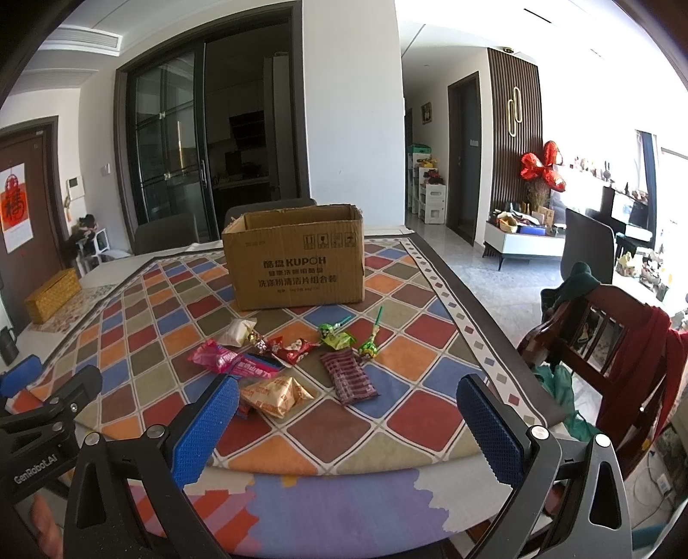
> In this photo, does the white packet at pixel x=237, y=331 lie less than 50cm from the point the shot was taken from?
yes
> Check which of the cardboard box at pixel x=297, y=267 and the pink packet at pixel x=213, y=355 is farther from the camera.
cardboard box
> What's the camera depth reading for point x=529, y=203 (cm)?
218.6
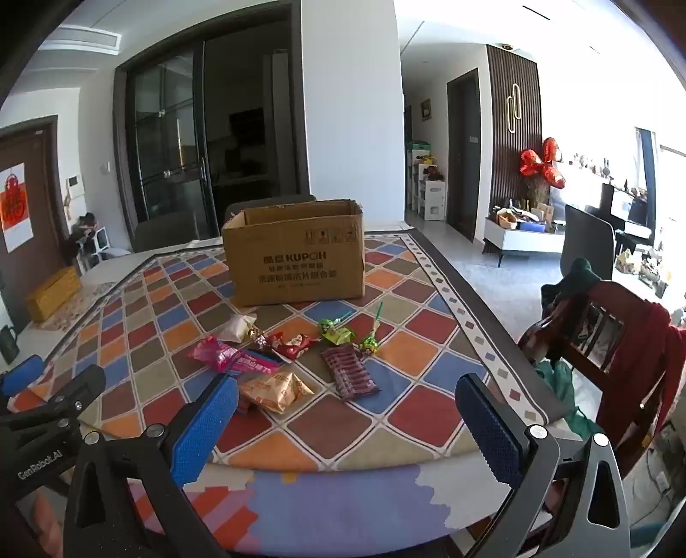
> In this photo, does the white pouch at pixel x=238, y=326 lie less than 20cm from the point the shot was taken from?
no
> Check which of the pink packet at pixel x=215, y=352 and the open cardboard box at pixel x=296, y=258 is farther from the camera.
open cardboard box
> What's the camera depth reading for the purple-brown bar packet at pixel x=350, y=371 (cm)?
31.0
